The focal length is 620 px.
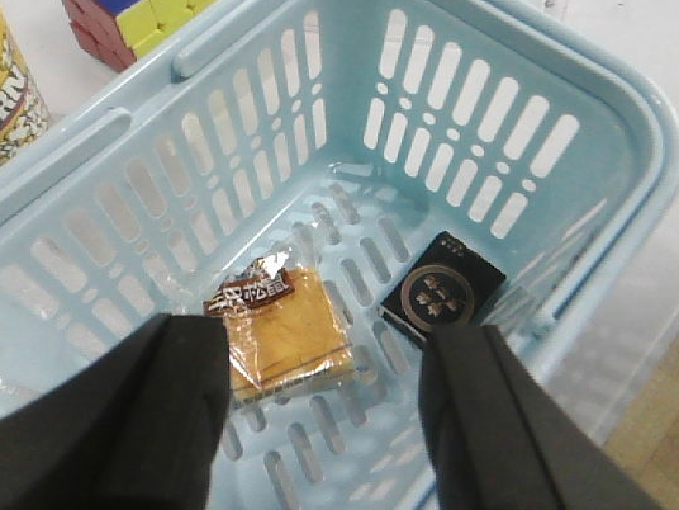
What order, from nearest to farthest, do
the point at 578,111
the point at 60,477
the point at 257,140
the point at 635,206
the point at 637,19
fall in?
1. the point at 60,477
2. the point at 635,206
3. the point at 578,111
4. the point at 257,140
5. the point at 637,19

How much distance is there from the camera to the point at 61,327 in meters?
0.342

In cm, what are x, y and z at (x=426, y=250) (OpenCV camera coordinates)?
(6.0, -0.3, 42.7)

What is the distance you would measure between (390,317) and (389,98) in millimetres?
145

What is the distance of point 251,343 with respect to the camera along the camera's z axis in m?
0.380

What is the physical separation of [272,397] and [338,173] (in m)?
0.176

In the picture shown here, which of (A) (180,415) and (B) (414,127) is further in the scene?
(B) (414,127)

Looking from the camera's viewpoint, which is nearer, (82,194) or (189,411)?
(189,411)

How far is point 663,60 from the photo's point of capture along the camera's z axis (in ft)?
1.783

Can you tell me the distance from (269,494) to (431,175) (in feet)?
0.766

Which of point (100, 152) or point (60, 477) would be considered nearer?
point (60, 477)

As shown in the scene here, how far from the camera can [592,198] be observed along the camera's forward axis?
0.323 meters

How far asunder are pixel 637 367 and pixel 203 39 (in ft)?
1.158

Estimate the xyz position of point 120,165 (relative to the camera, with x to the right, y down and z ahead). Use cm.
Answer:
(-10.7, -4.4, 30.3)

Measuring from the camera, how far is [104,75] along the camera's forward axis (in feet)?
1.710

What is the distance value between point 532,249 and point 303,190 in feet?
0.568

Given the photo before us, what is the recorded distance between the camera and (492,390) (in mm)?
94

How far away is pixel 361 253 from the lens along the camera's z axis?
453 mm

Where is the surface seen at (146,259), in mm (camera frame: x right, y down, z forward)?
(-115, 3, 371)

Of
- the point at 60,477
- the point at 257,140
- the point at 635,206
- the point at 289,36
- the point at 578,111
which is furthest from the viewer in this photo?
the point at 257,140

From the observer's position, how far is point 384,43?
374mm

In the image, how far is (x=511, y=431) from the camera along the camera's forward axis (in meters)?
0.085

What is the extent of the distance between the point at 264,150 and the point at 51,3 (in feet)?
0.987
